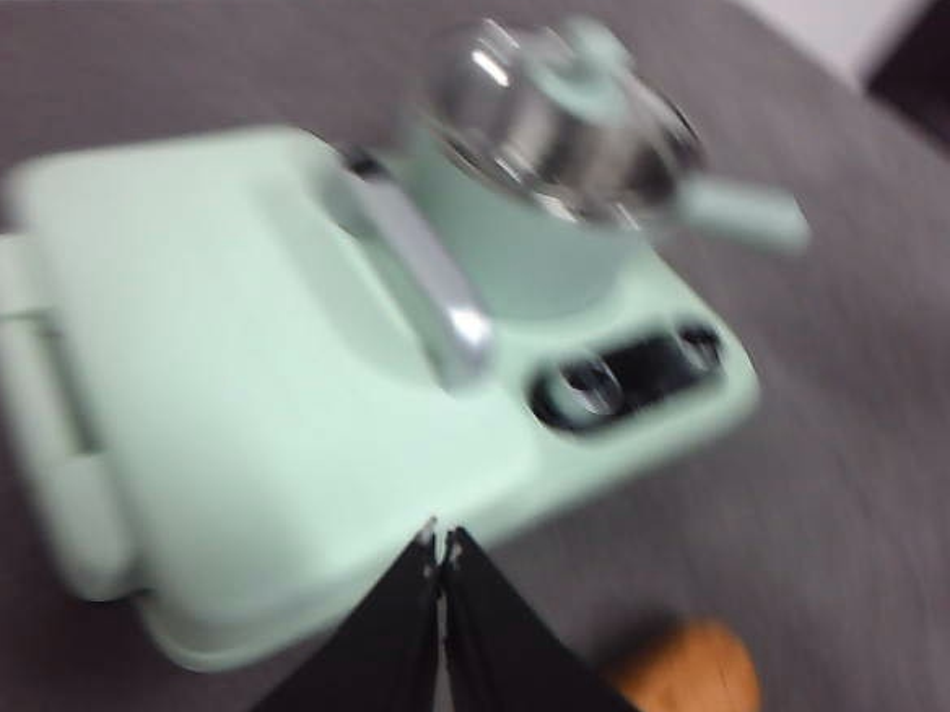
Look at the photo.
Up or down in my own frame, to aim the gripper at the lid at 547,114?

up

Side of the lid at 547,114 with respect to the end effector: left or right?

right

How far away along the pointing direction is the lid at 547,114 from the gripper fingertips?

0.300 m

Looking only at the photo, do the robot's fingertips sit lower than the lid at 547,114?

yes

